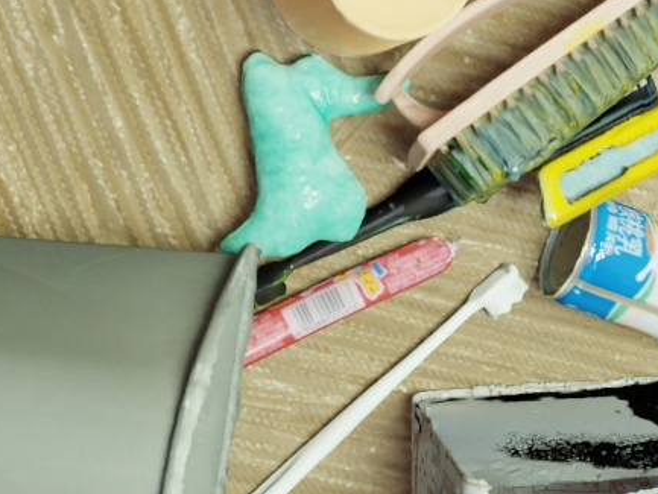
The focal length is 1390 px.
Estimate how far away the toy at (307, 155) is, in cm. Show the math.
Opposite edges: (309, 54), (284, 257)
True size ≈ 9.0 cm
Size in the image = √((309 − 284)² + (257 − 54)²) = 205 px
Depth = focal length × true size ÷ size in the image = 1390 × 9.0 ÷ 205 = 61.0 cm
